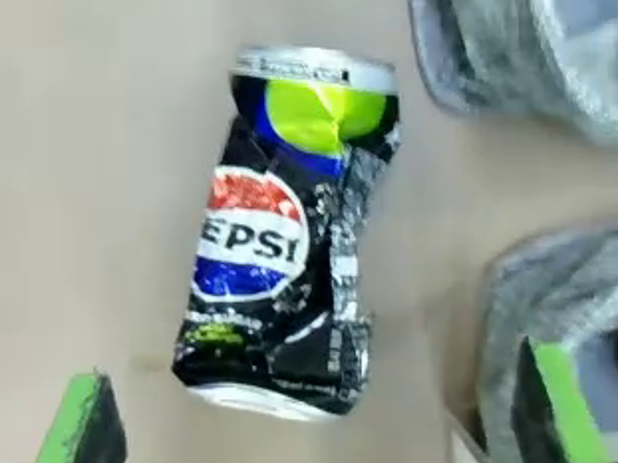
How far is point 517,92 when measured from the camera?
0.22 m

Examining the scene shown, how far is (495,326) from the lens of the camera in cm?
25.0

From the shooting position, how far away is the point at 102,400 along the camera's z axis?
126mm

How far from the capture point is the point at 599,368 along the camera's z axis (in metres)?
0.27

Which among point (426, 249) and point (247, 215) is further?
point (426, 249)

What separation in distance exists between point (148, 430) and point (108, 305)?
0.06m

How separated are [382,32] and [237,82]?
0.229 ft

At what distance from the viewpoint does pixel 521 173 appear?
0.867ft

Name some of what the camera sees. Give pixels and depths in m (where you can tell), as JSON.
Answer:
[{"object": "Plastic basket", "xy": [607, 64], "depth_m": 0.240}, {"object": "black crushed can", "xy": [287, 231], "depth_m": 0.230}, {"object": "Bottle basket", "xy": [587, 257]}]

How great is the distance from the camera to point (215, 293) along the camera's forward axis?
238 millimetres

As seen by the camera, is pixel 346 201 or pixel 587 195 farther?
pixel 587 195

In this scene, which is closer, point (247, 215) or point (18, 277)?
point (247, 215)

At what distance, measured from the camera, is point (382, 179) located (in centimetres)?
26.7

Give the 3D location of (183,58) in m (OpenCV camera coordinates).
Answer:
(-0.046, -0.065, 0.263)

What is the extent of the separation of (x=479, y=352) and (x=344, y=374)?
0.220 feet

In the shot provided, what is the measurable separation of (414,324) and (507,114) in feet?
0.28

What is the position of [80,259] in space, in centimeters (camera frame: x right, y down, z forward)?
(-9.1, 1.2, 27.8)

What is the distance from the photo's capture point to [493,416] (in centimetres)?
23.7
